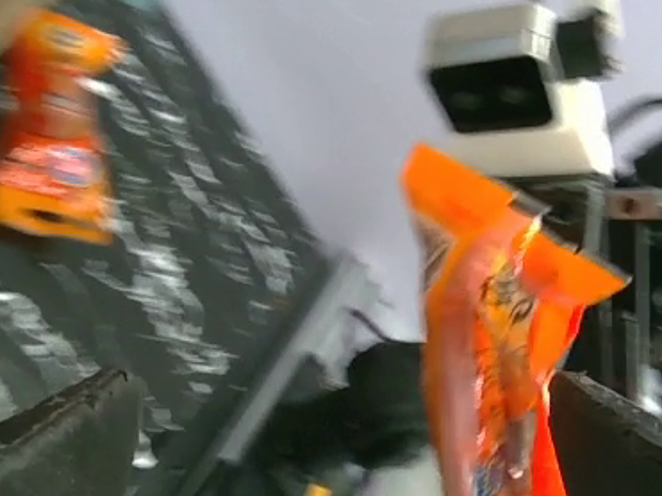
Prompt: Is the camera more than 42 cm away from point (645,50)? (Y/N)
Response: Y

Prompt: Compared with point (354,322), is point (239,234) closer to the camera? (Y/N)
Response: Y

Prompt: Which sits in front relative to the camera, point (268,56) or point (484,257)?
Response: point (484,257)

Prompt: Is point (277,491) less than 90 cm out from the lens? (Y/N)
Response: Y

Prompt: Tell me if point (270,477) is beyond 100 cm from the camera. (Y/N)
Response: N

